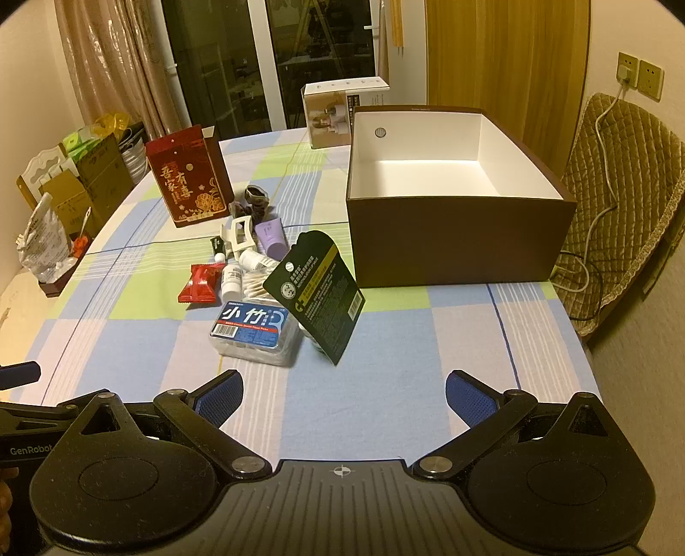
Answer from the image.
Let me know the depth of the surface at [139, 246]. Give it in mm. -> approximately 495 millimeters
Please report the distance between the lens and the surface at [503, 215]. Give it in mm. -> approximately 281 millimeters
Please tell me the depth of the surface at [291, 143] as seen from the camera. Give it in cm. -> approximately 70.8 centimeters
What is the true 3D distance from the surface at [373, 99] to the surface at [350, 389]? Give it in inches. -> approximately 22.9 inches
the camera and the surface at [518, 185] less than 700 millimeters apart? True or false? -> true
